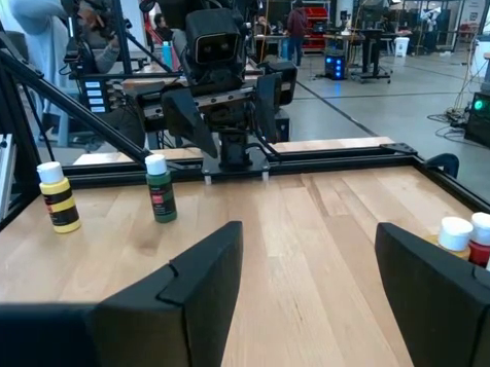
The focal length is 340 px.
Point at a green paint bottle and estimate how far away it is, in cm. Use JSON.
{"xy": [158, 176], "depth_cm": 47.3}
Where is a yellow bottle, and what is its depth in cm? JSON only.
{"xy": [55, 185], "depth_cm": 44.9}
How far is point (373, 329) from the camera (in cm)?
32.5
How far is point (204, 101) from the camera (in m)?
0.373
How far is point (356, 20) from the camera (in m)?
5.381
